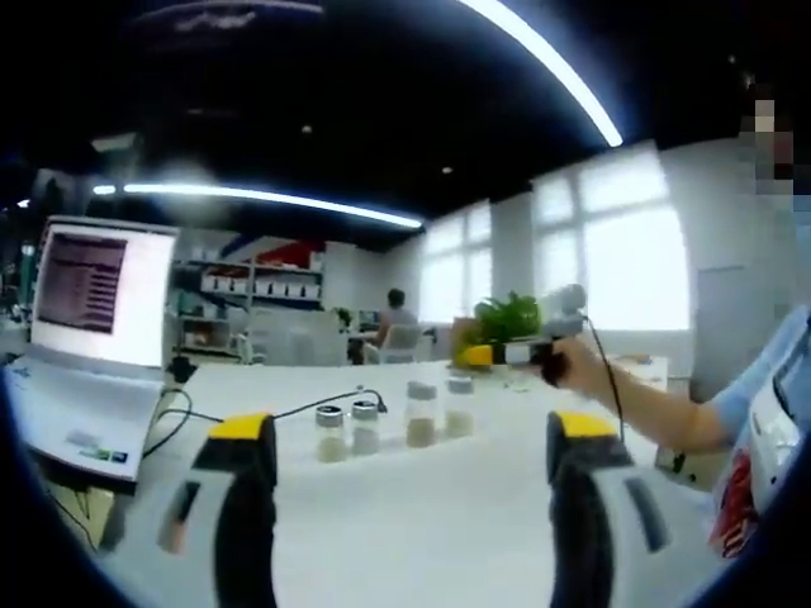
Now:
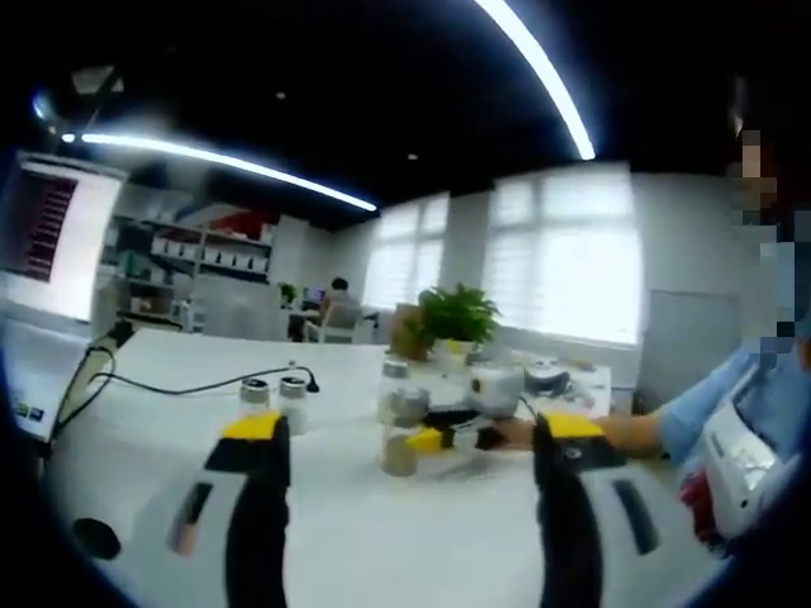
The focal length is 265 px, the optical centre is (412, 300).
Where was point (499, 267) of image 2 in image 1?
[548, 269]
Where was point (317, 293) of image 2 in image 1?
[372, 314]
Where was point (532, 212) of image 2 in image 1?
[572, 207]
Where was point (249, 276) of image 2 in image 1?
[303, 304]
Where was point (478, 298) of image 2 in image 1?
[531, 304]
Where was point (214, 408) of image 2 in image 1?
[288, 435]
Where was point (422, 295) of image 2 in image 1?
[477, 307]
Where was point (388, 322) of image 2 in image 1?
[446, 336]
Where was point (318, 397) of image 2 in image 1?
[388, 417]
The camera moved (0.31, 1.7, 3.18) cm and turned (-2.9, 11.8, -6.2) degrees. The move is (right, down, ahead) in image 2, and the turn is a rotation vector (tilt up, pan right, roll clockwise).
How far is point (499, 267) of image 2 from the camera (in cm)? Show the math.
Same point in image 1: (548, 269)
Lens distortion: too large to triangulate
Depth by eye ≈ 279.9 cm
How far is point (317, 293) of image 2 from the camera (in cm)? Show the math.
Same point in image 1: (372, 314)
Lens distortion: small
Corrected for the turn = (372, 314) rotated by (2.9, -11.8, 6.2) degrees = (313, 293)
Parallax in x = 313 − 317 = -4 px, too small to triangulate
Depth by eye ≈ 348.4 cm
